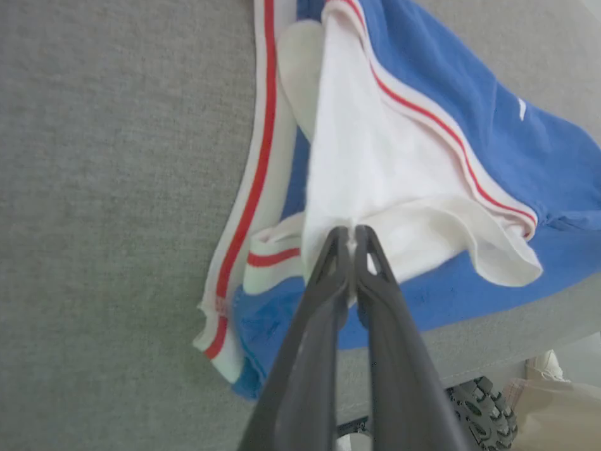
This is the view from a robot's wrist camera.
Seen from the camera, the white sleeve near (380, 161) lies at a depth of 12.6 centimetres.
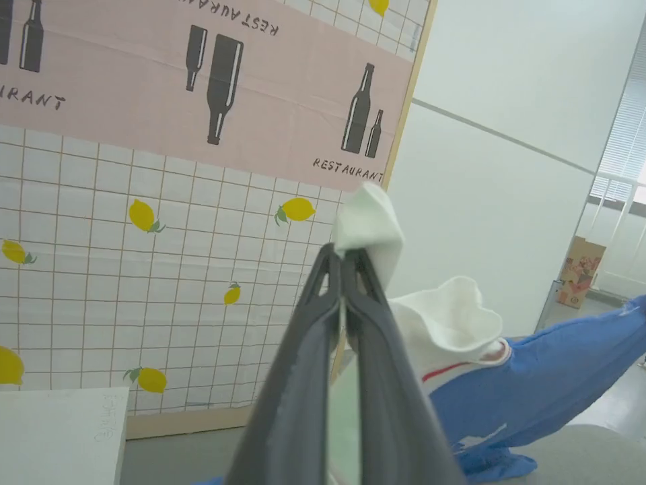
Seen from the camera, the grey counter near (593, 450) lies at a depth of 47.5 centimetres.
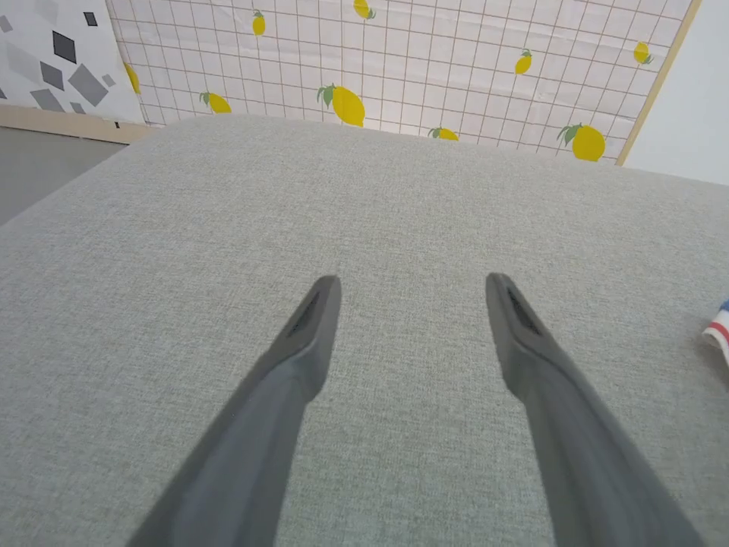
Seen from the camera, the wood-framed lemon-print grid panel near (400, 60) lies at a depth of 80.7 centimetres.
